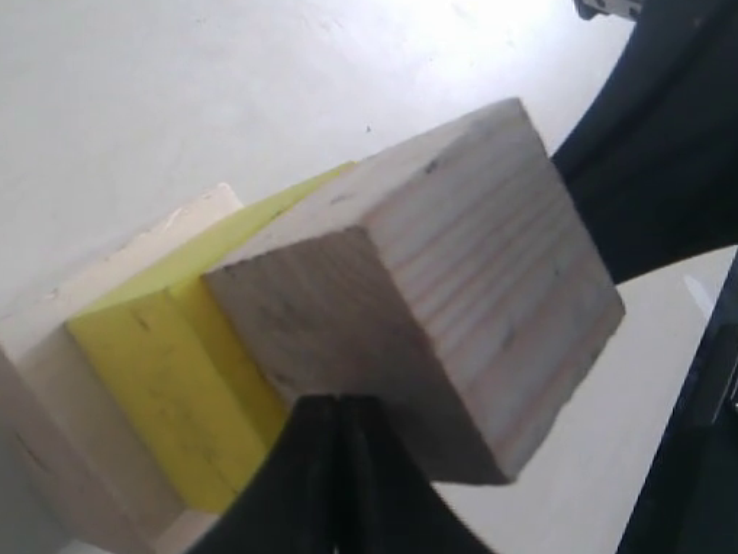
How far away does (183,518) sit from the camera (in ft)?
0.627

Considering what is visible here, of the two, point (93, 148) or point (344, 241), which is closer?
point (344, 241)

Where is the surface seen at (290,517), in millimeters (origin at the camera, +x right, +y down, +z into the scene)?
(-9, 27, 80)

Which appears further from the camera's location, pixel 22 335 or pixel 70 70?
pixel 70 70

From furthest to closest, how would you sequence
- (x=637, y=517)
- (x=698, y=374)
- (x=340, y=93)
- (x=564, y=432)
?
1. (x=698, y=374)
2. (x=637, y=517)
3. (x=564, y=432)
4. (x=340, y=93)

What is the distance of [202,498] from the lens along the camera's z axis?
184mm

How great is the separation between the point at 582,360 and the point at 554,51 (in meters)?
0.415

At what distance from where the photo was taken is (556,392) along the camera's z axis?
0.117 meters

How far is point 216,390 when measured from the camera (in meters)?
0.145

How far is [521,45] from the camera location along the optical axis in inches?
18.38

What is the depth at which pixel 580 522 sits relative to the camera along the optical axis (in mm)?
429

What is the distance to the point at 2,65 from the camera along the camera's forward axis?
254mm

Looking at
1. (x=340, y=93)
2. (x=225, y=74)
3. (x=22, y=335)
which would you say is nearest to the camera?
(x=22, y=335)

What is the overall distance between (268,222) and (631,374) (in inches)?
15.67

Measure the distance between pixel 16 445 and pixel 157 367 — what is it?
0.098 meters

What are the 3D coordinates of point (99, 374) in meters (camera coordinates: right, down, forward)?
(-0.069, 0.025, 0.181)

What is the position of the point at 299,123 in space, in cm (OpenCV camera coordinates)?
(-3.3, -7.3, 33.9)

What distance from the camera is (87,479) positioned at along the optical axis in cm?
18.8

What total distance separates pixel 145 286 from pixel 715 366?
0.492m

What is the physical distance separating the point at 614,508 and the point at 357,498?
0.412 m

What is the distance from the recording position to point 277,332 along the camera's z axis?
0.130 metres

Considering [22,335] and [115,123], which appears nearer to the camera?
[22,335]

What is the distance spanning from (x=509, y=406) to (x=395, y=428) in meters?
0.020
